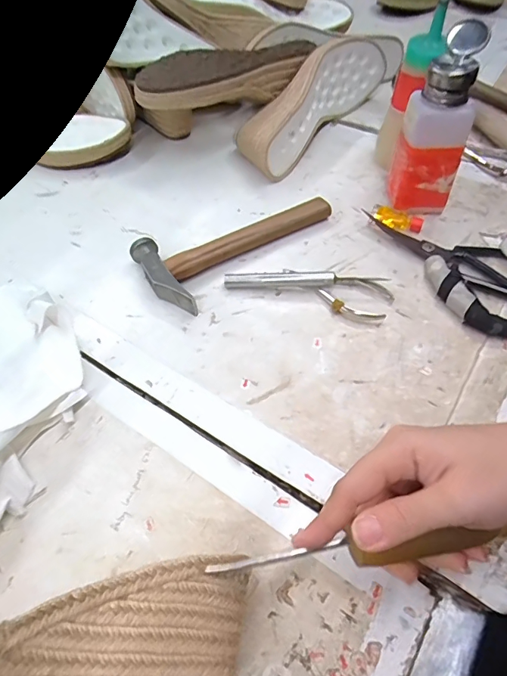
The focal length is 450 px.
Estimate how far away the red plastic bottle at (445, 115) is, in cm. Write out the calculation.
Opposite edges: (472, 18), (409, 213)
Real span ~ 19.5 cm
Span in pixels = sqrt((472 - 409)**2 + (213 - 18)**2) = 205 px
Depth = focal length * real span / span in pixels = 450 * 19.5 / 205 = 42.8 cm
